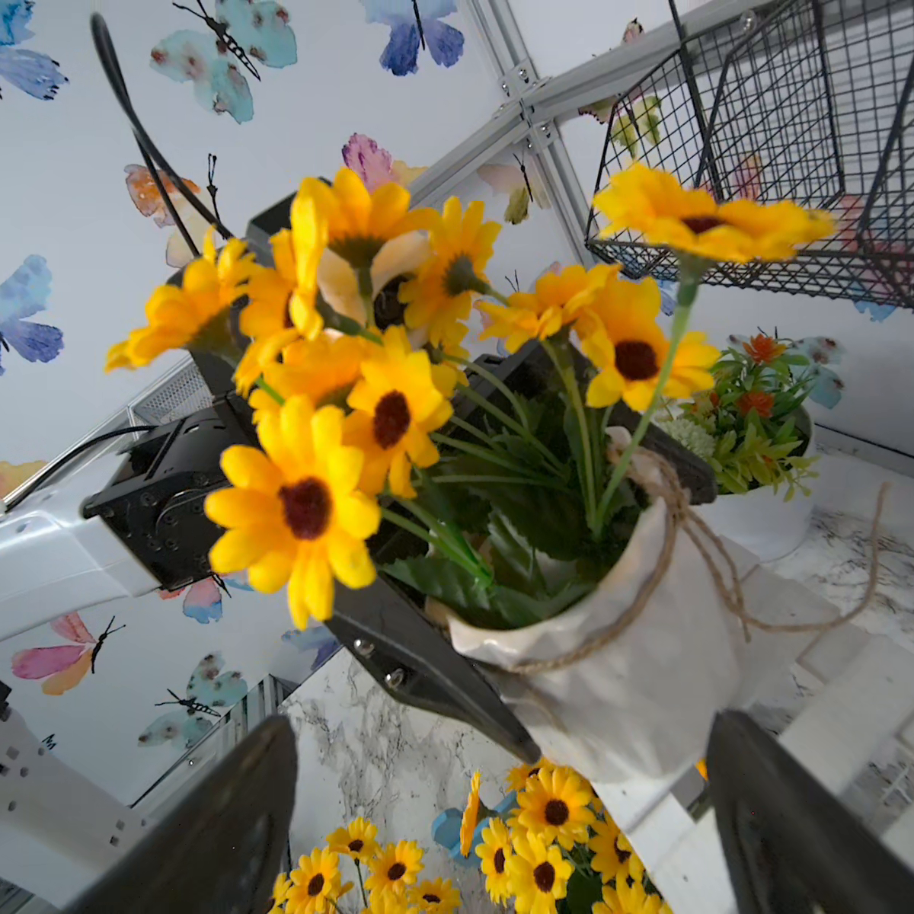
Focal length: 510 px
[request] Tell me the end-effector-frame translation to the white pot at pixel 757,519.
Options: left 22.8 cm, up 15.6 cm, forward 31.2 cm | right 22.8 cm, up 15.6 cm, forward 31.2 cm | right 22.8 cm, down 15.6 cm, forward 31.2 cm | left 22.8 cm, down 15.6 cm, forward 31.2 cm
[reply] right 22.8 cm, down 15.6 cm, forward 31.2 cm
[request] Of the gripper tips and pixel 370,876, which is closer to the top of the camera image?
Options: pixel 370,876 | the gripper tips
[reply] the gripper tips
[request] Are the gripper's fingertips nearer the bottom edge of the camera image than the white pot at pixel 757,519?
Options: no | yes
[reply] yes
